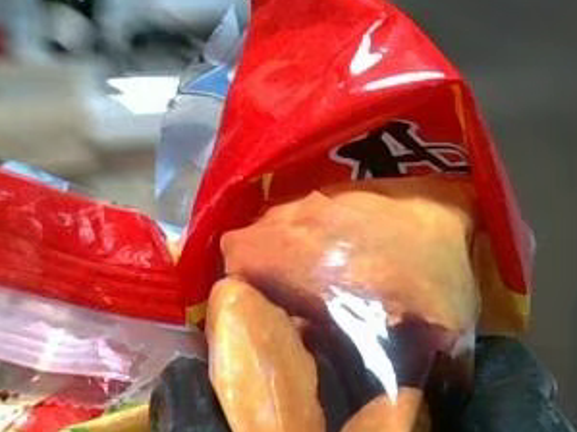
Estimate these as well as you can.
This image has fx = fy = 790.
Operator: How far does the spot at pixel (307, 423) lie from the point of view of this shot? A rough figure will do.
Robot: Approximately 74 millimeters.
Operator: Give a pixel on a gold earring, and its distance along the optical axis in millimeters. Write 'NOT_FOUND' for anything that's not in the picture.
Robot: NOT_FOUND
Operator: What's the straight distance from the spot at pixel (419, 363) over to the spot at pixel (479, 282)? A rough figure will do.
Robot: Roughly 21 millimeters.
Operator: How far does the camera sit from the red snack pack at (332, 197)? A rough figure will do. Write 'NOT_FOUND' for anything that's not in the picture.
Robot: I'd say 91 millimeters.
